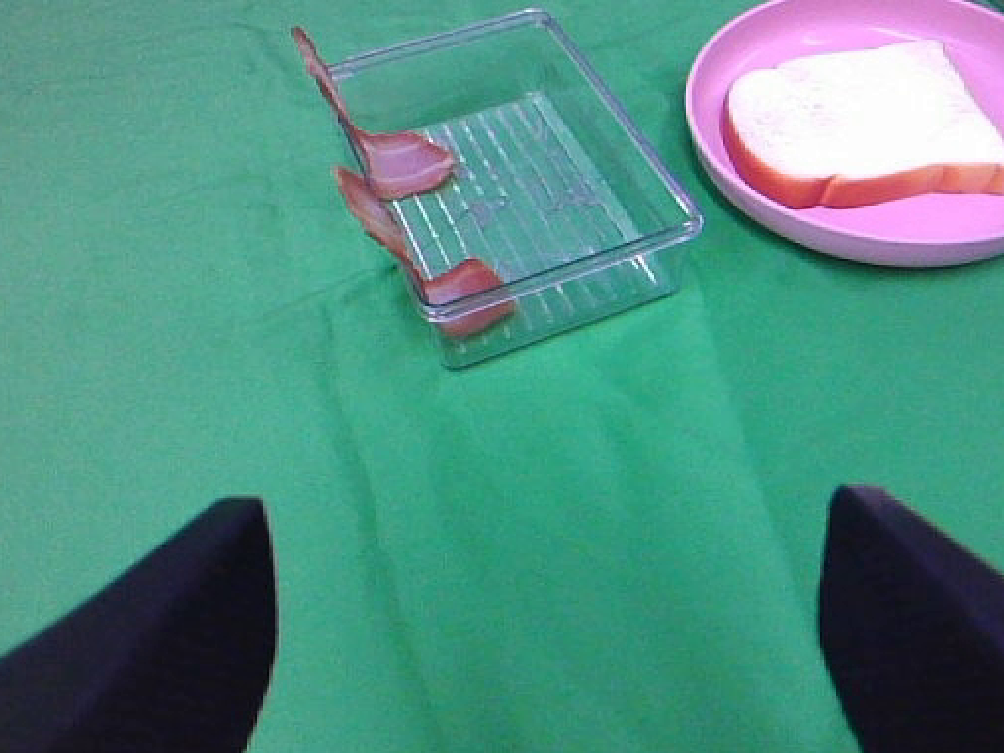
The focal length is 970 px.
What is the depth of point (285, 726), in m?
0.346
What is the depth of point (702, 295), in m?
0.468
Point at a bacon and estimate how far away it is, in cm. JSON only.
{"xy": [404, 165], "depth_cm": 53.3}
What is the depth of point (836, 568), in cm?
11.5
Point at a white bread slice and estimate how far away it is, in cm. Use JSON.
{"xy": [870, 125], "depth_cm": 50.5}
